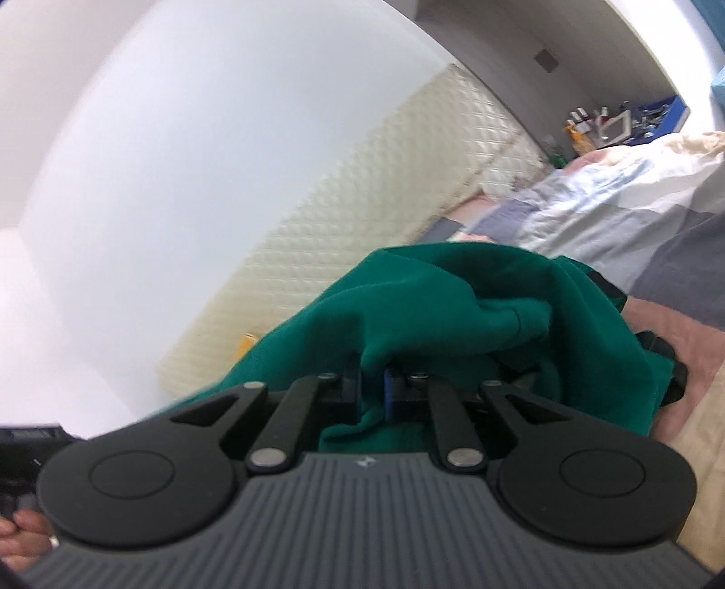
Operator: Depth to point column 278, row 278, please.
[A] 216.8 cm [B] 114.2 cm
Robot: B
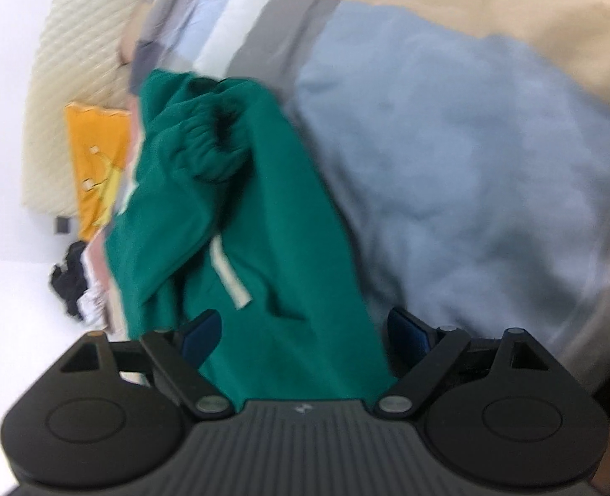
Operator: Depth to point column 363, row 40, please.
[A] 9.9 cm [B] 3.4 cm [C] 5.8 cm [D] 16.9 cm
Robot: D
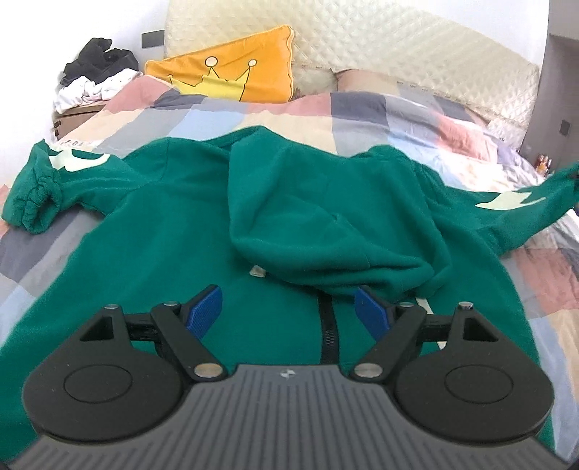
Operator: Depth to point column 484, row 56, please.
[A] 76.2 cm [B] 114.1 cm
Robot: A
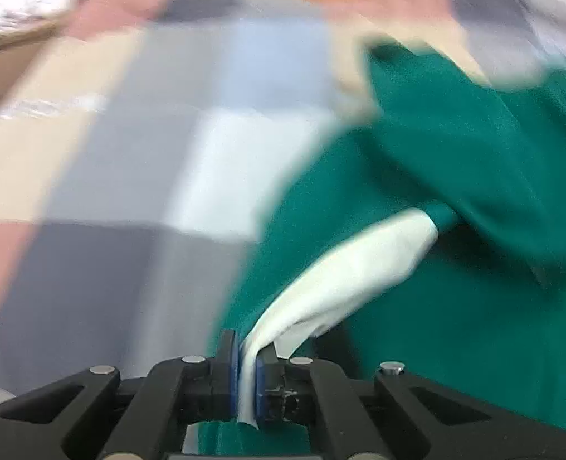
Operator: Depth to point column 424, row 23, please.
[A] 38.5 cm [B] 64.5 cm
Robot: B
